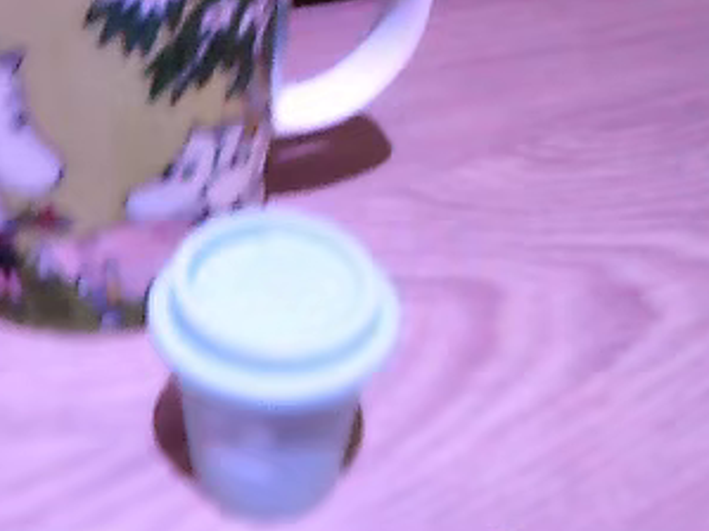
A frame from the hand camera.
Estimate the distance between the camera and the spot at (x=176, y=240). Answer in cm. Leave out the unit. Answer: 19.2
Can you see the coffee cup? Answer: yes
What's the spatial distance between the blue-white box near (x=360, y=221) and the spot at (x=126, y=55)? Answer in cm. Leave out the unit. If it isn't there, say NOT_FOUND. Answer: NOT_FOUND
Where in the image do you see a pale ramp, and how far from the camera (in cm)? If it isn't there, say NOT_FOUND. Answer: NOT_FOUND
The spot at (x=420, y=129) is how far from the camera? Answer in cm. Leave out the unit. Answer: 26.6
